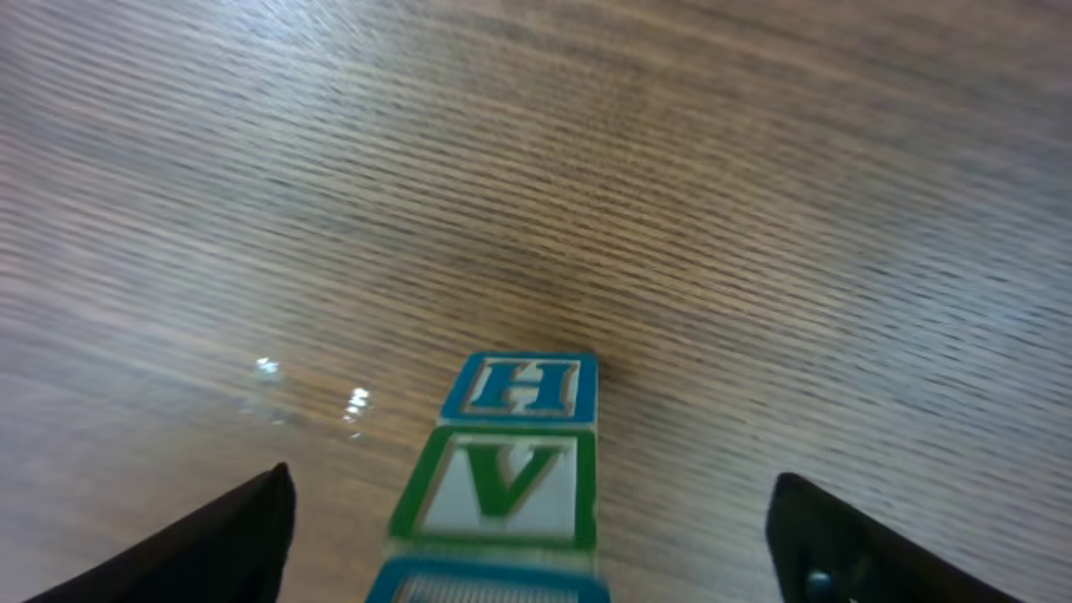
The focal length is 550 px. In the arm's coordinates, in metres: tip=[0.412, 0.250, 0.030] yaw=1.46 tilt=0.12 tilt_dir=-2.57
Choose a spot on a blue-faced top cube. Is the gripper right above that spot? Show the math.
Blue-faced top cube: at (520, 387)
Going straight down, the gripper lands at: (543, 391)
Gap right in the image ≈ -0.004 m
Gap up in the image ≈ 0.011 m
Image right, in the arm's axes = (cos(yaw), sin(yaw)) = (cos(1.46), sin(1.46)) = (0.111, 0.994)
Image up, in the arm's axes = (-sin(yaw), cos(yaw)) = (-0.994, 0.111)
Move = gap right × image right + gap up × image up = -0.004 × (0.111, 0.994) + 0.011 × (-0.994, 0.111) = (-0.011, -0.003) m
Target = tip + move = (0.412, 0.250) + (-0.011, -0.003) = (0.401, 0.247) m
Distance to move = √((-0.011)² + (-0.003)²) = 0.011 m
Lined up (within 0.02 m)? 0.011 < 0.02, so yes
